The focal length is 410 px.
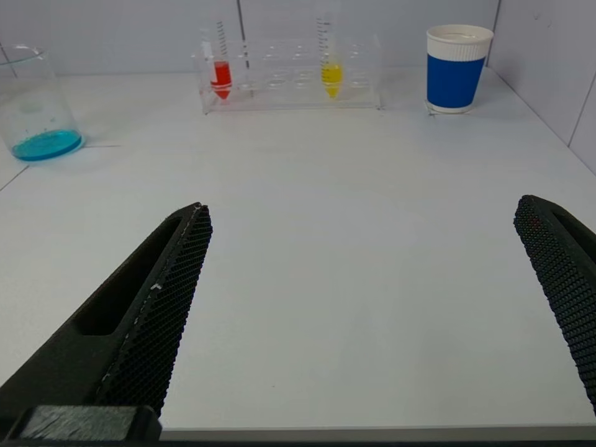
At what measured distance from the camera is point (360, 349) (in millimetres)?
240

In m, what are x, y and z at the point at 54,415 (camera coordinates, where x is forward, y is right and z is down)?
(0.064, -0.037, 0.029)

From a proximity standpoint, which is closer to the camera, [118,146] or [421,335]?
[421,335]

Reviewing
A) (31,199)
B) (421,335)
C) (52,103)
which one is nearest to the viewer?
(421,335)

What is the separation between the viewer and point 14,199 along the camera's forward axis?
40.6 cm

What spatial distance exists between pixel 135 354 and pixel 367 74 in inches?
20.78

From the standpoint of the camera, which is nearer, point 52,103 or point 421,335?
point 421,335

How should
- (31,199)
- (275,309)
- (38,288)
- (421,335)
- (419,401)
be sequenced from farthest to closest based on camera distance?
(31,199), (38,288), (275,309), (421,335), (419,401)

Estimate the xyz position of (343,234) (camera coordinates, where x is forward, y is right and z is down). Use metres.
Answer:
(0.328, 0.038, 0.009)

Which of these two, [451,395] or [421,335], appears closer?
[451,395]

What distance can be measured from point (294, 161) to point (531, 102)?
32.5 cm

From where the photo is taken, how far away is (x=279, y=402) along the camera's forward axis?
0.219m

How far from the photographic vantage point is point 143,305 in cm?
8.7

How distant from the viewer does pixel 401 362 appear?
23.1cm

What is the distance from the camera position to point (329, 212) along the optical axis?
35.2cm

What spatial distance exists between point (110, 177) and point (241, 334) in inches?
10.07

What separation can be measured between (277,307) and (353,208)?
0.409ft

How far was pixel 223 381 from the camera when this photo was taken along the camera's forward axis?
233 mm

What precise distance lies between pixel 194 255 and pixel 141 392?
0.133 feet

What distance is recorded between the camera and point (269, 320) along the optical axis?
26.5 centimetres

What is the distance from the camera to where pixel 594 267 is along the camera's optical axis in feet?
0.283

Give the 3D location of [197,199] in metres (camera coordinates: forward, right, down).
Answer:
(0.383, -0.092, -0.022)
